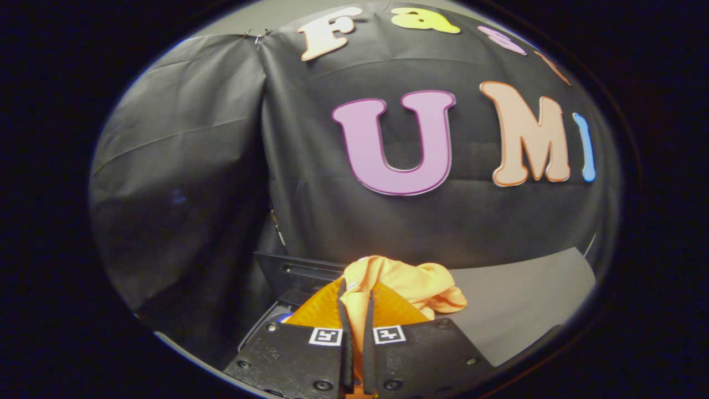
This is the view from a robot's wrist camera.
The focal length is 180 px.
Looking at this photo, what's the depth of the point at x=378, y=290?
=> 12.2 cm
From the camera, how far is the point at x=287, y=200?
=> 50.8 cm
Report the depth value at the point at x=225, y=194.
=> 37.2 cm
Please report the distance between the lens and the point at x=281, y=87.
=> 40.2 cm
